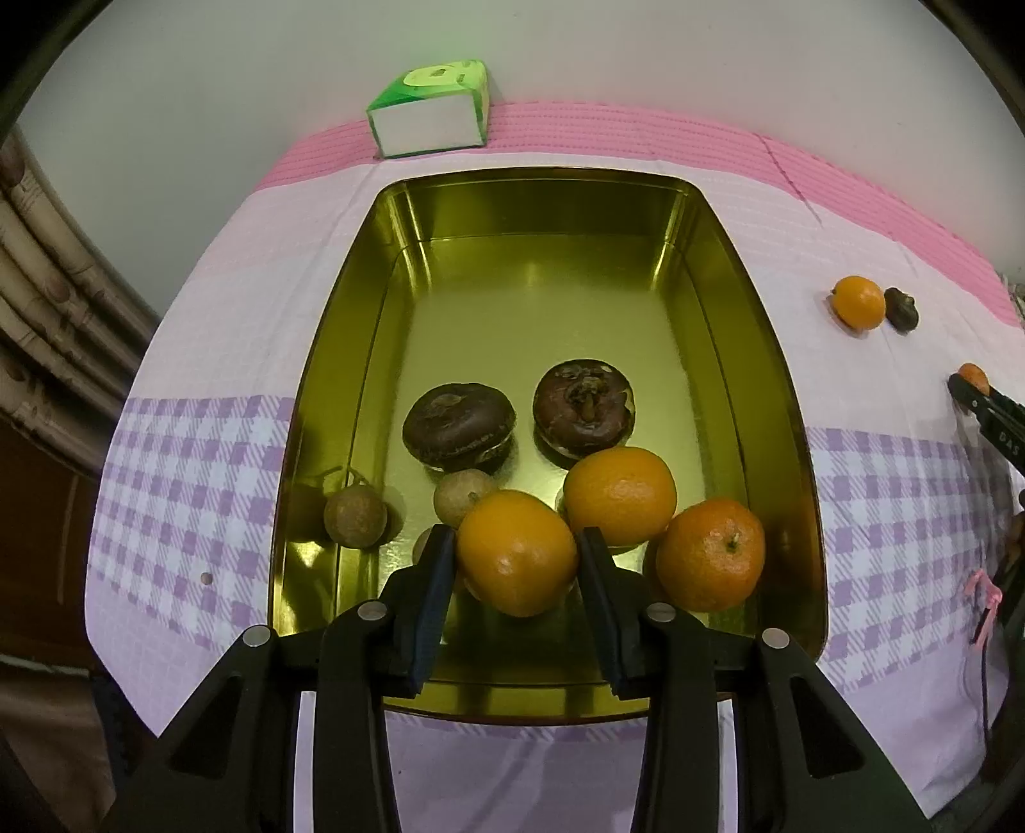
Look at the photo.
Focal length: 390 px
When the gold tin at 788,410 is moved over to the green box at 427,109, does it end up farther from the camera or closer to it?
[A] farther [B] closer
=> A
Tell me whether the green box at 427,109 is left or right of the gold tin at 788,410 in the image.
[A] left [B] right
=> A
Look at the smooth round orange at 516,554: is the gold tin at 788,410 to its left or its right in the photo?
[A] left [B] right
=> B
hey, quick one: if someone slid the green box at 427,109 over to the smooth round orange at 516,554, would it be getting closer to the camera or farther from it?
[A] farther [B] closer
=> B
